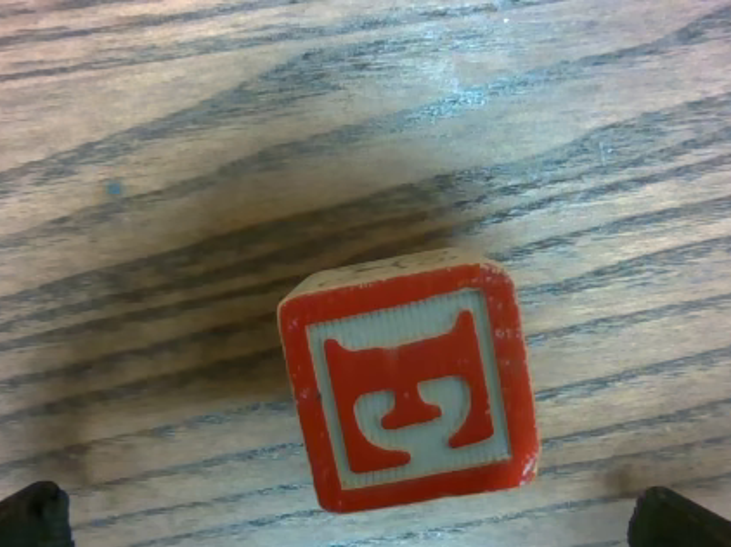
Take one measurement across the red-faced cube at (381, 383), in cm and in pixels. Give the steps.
Actual span ≈ 2.9 cm
Endpoints: (295, 398), (524, 360)
Apparent span = √((524 - 295)² + (398 - 360)²) = 232 px
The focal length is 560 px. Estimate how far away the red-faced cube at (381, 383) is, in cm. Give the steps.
Distance from the camera = focal length · actual span / apparent span = 560 · 2.9 / 232 = 7.0 cm
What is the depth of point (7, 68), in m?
0.096
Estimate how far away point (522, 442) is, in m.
0.072
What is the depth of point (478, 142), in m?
0.096
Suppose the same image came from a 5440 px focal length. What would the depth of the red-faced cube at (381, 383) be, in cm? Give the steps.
Distance from the camera = focal length · actual span / apparent span = 5440 · 2.9 / 232 = 68.0 cm
